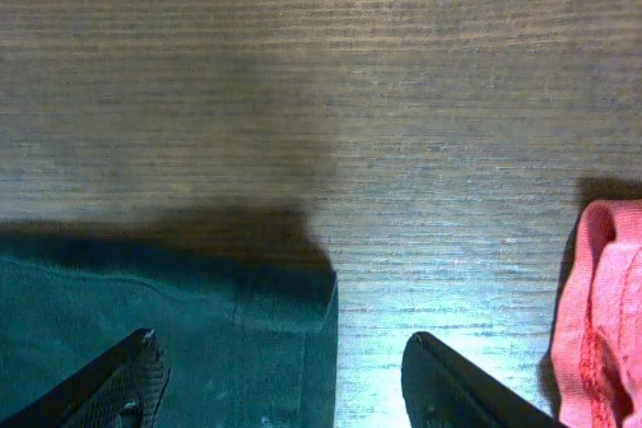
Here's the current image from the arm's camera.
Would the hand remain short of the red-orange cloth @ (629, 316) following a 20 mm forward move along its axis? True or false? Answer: True.
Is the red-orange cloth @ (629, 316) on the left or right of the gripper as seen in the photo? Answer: Right.
